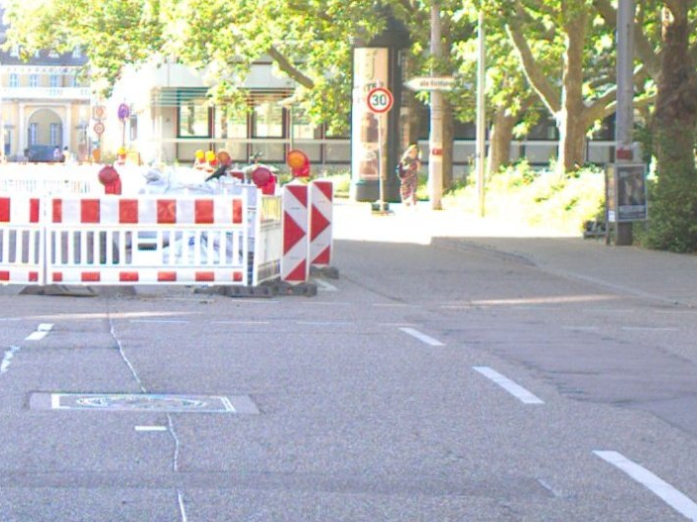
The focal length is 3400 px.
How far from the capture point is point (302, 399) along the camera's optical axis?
19.3 meters

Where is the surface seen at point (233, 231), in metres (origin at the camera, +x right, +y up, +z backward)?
(-1.45, 0.37, -42.88)

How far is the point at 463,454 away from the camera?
16214mm

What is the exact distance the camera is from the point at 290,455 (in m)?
16.0

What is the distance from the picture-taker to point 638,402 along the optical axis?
64.2 ft

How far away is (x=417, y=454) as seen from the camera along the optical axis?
16144mm

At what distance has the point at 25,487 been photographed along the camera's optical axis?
47.2 feet

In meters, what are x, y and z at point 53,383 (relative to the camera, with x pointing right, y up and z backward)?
(-1.76, -0.73, -20.19)

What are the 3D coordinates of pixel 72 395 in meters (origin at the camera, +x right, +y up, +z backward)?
(-1.58, -0.77, -19.38)

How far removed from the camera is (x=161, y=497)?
14.0 meters

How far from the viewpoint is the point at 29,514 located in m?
13.5

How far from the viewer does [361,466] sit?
15.5m

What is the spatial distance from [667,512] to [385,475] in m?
1.62
